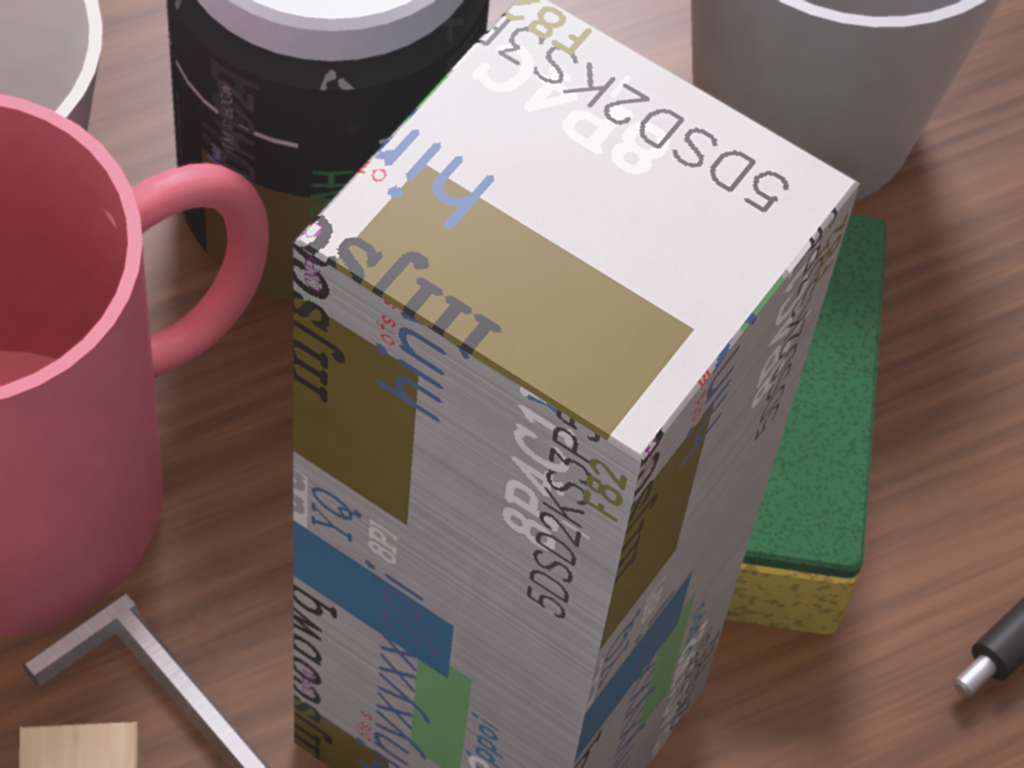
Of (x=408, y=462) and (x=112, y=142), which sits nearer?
(x=408, y=462)

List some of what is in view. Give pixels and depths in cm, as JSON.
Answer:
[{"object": "mug", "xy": [104, 386], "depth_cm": 59.1}]

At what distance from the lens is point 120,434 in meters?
0.61

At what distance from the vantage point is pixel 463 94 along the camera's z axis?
19.01 inches

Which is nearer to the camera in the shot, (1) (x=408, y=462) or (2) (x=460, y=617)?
(1) (x=408, y=462)

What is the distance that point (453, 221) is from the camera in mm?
469

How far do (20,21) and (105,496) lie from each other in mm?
140

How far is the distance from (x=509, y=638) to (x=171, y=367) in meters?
0.17

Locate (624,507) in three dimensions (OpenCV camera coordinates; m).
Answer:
(0.019, 0.021, 0.463)

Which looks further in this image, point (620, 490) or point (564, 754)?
point (564, 754)

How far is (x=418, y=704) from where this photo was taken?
58.4 cm

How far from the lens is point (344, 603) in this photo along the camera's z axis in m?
0.57

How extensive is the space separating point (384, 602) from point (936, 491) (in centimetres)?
19.7

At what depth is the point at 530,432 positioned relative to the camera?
1.521 ft

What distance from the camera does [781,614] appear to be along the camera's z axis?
66.6 cm

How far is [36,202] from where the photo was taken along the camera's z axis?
0.63 metres

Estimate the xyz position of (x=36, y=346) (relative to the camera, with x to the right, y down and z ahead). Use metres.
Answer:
(-0.121, -0.010, 0.692)

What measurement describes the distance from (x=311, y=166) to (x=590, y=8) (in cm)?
14.6
